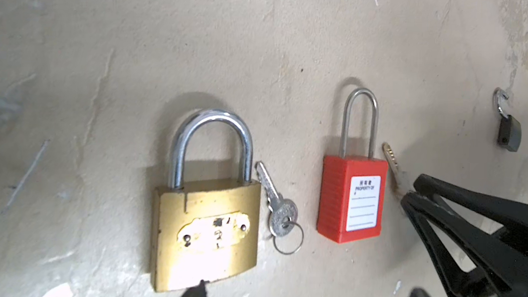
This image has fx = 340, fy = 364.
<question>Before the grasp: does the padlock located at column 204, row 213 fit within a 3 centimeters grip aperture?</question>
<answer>no</answer>
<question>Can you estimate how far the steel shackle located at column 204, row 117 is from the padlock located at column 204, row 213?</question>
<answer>3.8 centimeters</answer>
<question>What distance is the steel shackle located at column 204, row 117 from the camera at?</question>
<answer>14.7 centimeters</answer>
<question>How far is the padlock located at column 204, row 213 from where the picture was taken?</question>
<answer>14.4 centimeters</answer>
